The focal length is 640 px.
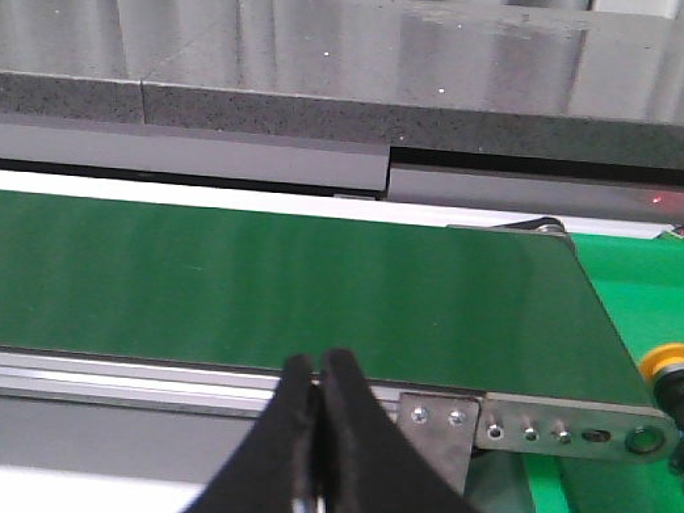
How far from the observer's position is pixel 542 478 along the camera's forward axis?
297 millimetres

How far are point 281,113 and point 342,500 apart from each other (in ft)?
1.65

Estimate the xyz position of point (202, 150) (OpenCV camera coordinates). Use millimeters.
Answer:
(-128, -98, 588)

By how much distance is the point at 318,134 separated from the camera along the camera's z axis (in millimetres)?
561

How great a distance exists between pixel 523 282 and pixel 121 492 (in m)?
0.23

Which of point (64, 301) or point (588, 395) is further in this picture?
point (64, 301)

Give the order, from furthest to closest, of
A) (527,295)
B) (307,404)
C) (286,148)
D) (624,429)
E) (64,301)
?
1. (286,148)
2. (527,295)
3. (64,301)
4. (624,429)
5. (307,404)

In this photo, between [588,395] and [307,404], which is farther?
[588,395]

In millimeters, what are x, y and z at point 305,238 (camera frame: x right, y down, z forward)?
(-22, -11, 384)

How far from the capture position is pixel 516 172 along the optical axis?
0.60 meters

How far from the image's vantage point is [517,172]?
59.7 cm

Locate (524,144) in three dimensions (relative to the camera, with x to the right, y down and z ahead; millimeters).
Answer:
(156, -96, 559)

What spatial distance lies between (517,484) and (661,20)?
959 millimetres

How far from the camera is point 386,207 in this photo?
0.59m

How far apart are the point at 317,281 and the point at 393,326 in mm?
52

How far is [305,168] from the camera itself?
1.952 ft

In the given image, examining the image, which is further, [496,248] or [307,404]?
[496,248]

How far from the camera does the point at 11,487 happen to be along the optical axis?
1.003ft

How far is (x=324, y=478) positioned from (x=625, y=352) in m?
0.26

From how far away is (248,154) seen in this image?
58.9cm

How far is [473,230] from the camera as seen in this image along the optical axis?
407 mm

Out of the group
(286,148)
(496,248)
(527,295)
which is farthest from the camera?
(286,148)

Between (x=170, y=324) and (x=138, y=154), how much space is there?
333mm
